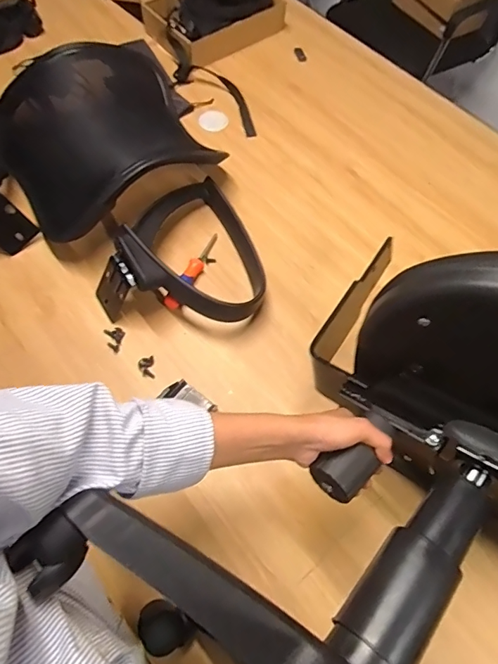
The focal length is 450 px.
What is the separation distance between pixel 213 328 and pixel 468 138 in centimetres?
89.2

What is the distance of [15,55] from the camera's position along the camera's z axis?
1152 millimetres

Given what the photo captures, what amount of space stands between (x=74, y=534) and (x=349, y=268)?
0.676 metres

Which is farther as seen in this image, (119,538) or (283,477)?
(283,477)

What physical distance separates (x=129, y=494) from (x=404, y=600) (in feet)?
0.869

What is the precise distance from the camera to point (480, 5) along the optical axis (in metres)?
1.770

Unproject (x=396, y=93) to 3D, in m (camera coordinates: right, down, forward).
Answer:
(0.390, -0.633, 1.194)

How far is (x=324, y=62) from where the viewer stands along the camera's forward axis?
1195mm

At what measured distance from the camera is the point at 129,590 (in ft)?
2.037

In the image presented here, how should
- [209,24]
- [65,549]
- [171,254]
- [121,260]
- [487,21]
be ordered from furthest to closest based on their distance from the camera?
[487,21] > [209,24] > [171,254] > [121,260] > [65,549]

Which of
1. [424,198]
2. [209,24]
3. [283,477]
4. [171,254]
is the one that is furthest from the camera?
[209,24]

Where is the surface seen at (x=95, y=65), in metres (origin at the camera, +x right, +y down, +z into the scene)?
(-0.348, -0.602, 1.020)

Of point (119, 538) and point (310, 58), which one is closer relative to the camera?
point (119, 538)

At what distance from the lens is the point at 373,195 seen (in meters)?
0.979

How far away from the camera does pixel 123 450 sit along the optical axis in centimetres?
39.4

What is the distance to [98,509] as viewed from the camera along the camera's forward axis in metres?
0.365

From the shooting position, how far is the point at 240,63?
118.5cm

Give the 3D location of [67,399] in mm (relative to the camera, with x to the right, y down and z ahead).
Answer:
(-154, 58, 382)

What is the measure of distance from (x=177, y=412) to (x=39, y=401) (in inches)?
4.93

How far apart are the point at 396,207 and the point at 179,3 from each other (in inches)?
31.35

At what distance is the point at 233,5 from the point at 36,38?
0.517m

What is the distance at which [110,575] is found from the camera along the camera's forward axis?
0.620m

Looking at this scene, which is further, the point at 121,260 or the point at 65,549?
the point at 121,260
